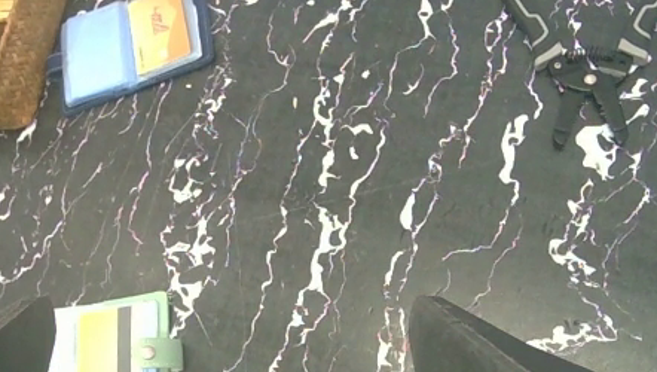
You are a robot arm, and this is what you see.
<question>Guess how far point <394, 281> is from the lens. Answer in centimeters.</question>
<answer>45.3 cm</answer>
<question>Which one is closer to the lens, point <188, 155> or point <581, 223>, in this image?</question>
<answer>point <581, 223></answer>
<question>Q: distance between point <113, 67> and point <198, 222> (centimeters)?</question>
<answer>17.9 cm</answer>
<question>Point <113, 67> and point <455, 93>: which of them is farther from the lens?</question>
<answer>point <113, 67></answer>
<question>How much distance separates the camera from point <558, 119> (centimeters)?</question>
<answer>46.9 cm</answer>
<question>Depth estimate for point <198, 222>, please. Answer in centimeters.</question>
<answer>50.7 cm</answer>
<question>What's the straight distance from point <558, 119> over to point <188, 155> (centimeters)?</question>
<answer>28.1 cm</answer>
